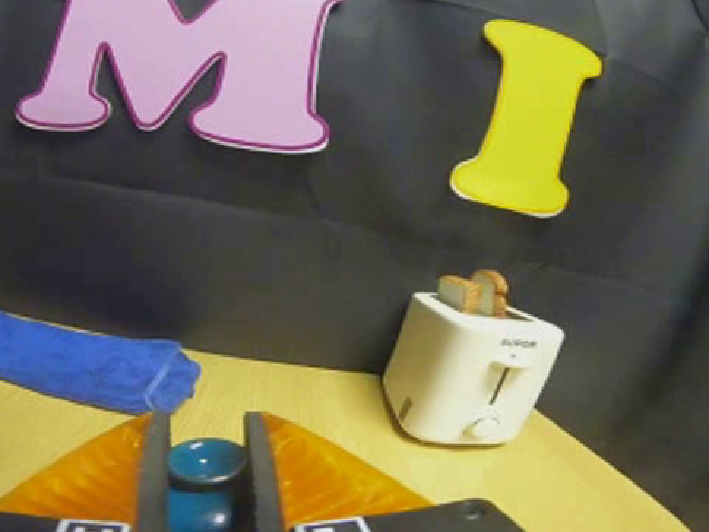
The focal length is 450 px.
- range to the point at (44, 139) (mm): 402
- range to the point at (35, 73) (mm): 373
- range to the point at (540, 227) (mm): 572
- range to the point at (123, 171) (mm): 438
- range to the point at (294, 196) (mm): 489
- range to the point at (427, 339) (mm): 448
